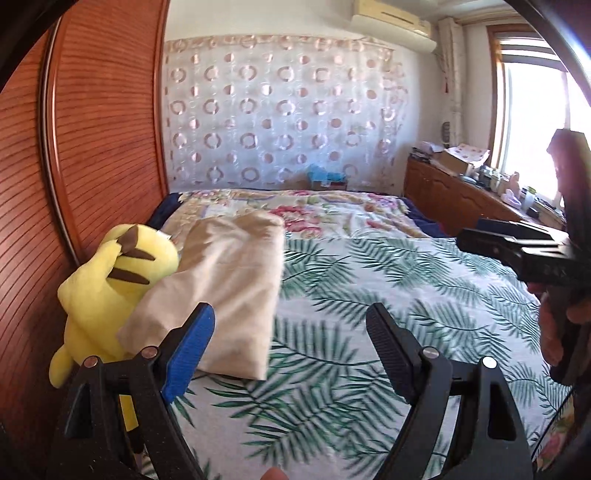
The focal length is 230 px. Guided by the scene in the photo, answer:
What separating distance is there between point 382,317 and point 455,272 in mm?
364

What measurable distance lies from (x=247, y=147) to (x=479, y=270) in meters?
1.91

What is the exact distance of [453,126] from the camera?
1.51 meters

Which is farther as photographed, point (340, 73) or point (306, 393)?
point (340, 73)

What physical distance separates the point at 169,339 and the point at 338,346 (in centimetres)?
19.4

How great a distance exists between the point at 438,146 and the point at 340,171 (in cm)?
100.7

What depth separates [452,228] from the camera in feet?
4.86

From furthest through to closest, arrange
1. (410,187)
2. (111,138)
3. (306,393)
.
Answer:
(410,187)
(111,138)
(306,393)

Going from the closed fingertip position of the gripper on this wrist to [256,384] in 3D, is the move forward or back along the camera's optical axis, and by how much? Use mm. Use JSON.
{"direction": "forward", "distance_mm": 59}

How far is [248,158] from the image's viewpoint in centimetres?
188.9

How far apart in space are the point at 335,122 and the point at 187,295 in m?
2.01

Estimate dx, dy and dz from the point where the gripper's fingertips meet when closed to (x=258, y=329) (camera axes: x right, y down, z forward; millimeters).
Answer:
(-31, 49, 95)

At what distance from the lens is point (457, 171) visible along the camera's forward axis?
1406mm

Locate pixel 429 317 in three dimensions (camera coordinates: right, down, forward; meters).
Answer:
(0.190, 0.094, 0.259)

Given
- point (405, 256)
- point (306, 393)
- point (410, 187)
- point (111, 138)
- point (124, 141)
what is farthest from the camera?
point (410, 187)

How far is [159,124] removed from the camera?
0.89 meters

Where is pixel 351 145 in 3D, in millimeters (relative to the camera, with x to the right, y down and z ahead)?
(565, -943, 1890)

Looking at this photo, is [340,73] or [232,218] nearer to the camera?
[232,218]

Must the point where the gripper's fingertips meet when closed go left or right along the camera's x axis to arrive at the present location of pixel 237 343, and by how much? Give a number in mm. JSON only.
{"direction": "left", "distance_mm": 51}

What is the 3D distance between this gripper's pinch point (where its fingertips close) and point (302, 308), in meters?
0.15

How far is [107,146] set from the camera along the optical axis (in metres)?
0.54

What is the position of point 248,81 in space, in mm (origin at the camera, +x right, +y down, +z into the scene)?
(-340, -1403, 1526)

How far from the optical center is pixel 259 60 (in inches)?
56.14

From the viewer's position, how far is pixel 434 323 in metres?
0.25

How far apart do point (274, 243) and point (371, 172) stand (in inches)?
79.09

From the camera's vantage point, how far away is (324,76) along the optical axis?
154.6cm

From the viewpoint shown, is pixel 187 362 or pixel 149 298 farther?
pixel 149 298
